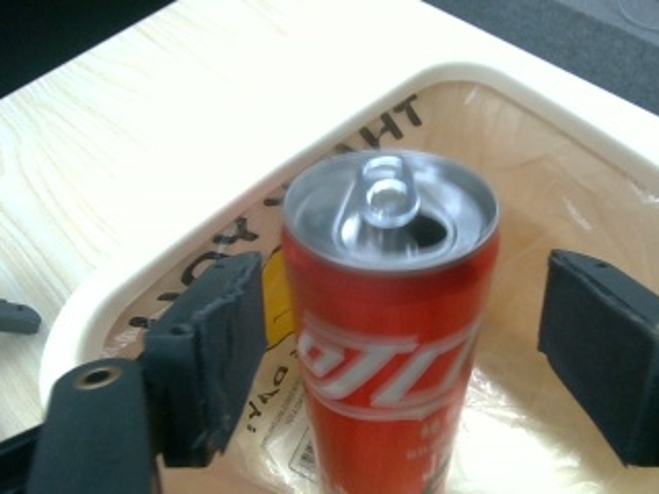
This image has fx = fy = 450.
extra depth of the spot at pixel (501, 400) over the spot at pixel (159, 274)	9.6 centimeters
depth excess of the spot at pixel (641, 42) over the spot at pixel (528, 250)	107.4 centimeters
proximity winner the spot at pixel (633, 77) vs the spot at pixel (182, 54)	The spot at pixel (182, 54)
